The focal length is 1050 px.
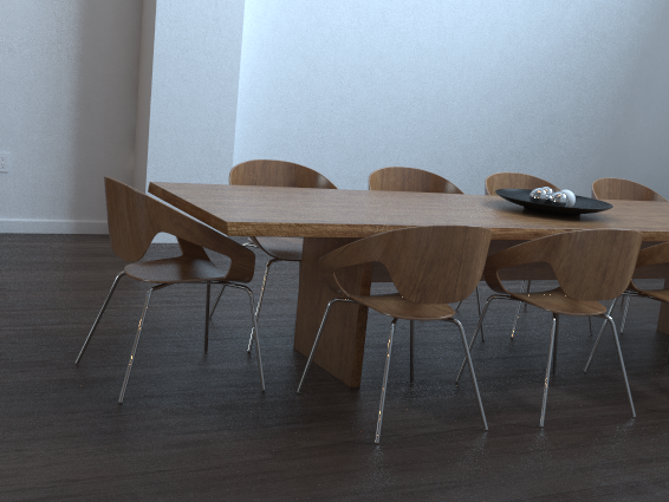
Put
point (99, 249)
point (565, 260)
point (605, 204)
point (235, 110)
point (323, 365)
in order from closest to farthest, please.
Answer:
point (565, 260), point (323, 365), point (605, 204), point (99, 249), point (235, 110)

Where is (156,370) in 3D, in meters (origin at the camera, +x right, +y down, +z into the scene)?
(-0.76, 0.51, 4.53)

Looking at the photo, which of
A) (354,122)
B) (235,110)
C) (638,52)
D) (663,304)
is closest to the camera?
(663,304)

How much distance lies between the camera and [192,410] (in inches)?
161

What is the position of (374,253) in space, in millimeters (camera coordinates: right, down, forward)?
(148, 9, 3897)

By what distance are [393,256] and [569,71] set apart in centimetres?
554

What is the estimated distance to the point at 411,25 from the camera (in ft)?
26.6

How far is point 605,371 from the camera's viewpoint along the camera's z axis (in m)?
5.14

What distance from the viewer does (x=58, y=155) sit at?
23.5 feet

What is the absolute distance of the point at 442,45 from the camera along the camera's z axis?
27.2 feet

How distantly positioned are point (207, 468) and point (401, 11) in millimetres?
5270

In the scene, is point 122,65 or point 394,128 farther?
point 394,128

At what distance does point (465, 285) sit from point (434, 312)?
0.66 feet

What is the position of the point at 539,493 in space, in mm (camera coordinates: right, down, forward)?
(709, 839, 3561)

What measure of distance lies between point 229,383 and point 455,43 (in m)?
4.67

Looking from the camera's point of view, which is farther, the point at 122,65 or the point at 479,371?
the point at 122,65

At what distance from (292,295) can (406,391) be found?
5.58 ft

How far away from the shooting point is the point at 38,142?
709cm

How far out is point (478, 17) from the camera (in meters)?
8.37

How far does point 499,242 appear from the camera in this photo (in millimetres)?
5066

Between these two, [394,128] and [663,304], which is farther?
[394,128]

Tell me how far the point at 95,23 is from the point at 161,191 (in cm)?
288

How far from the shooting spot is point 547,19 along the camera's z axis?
8.67 m
